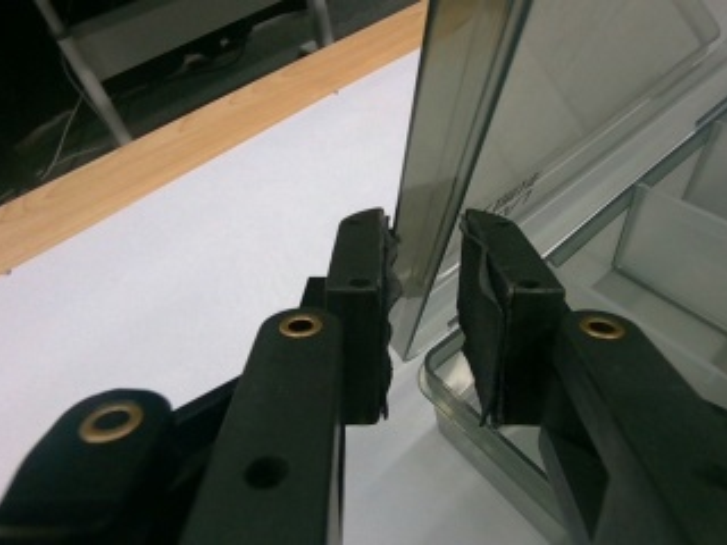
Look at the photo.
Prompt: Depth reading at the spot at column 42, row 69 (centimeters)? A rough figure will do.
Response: 136

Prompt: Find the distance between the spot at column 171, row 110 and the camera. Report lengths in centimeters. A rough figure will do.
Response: 175

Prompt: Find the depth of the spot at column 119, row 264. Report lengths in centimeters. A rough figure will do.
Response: 23

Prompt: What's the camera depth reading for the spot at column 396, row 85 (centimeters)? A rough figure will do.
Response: 31

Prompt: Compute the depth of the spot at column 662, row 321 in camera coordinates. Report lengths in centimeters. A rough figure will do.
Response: 17

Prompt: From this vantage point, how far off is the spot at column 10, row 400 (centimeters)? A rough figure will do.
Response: 19

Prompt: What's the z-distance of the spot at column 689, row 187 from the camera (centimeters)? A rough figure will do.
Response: 19

